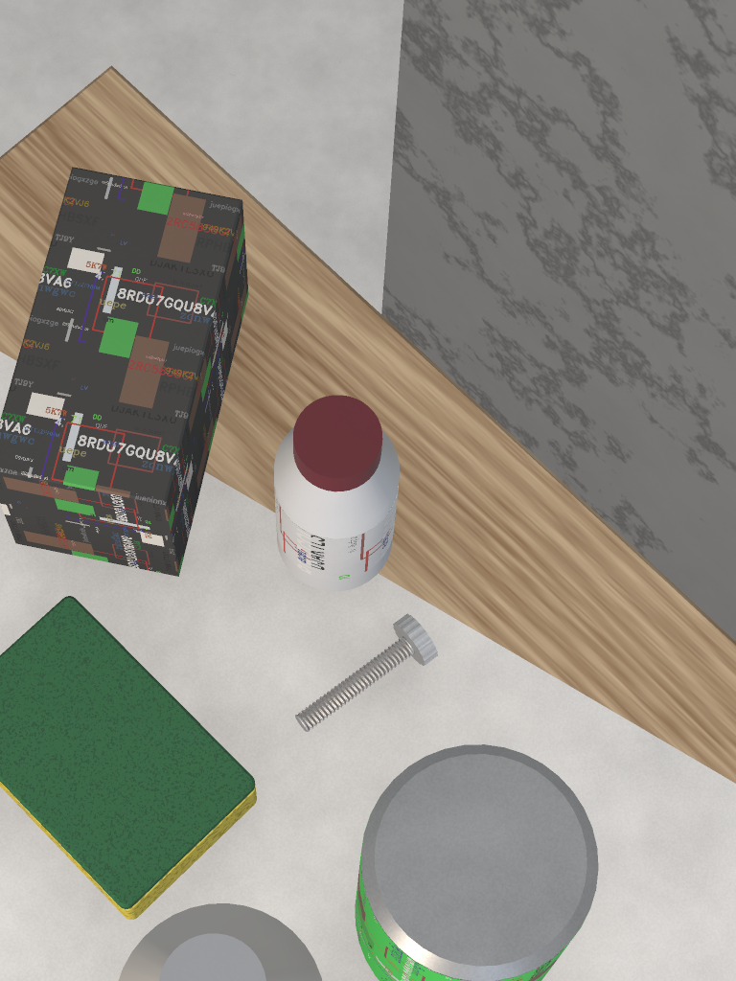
<question>Q: distance between the can at [473, 869] and the sponge at [111, 760] in centimetres? Just the number.</question>
<answer>15.4</answer>
<question>What's the distance from my viewpoint to the can at [473, 869] in centimetres? Just the number.</question>
<answer>67.5</answer>
<question>Tell me how far into the scene the sponge at [111, 760] sits, measured from the camera. Give it in centimetres. Just the number.</question>
<answer>76.5</answer>
<question>Pixel [209, 891] — depth in centimetres? Just the number.</question>
<answer>78.1</answer>
<question>Distance between the box at [123, 371] and pixel [304, 738] please
Give it in centimetres. Just the number.</question>
<answer>15.1</answer>
<question>Determine whether the bottle at [335, 494] is located at a distance greater than 40 centimetres from the camera.</question>
<answer>yes</answer>
<question>From the camera's viewpoint, is pixel [304, 738] closer in than pixel [392, 807]?</question>
<answer>no</answer>
<question>Depth ordering question: the box at [123, 371] in front of pixel [201, 929] relative to the camera?</question>
<answer>no</answer>
